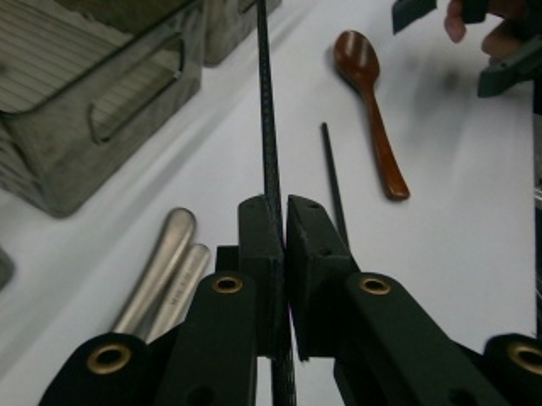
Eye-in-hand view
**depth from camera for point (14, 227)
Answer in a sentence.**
Seen from the camera, point (14, 227) lies at a depth of 189 mm.

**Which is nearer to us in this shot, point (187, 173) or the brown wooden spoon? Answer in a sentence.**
Looking at point (187, 173) and the brown wooden spoon, the camera sits closer to point (187, 173).

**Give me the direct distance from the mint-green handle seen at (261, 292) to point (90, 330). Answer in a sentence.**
This photo doesn't show any mint-green handle.

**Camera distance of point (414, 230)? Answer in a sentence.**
Looking through the camera, point (414, 230) is about 243 mm away.

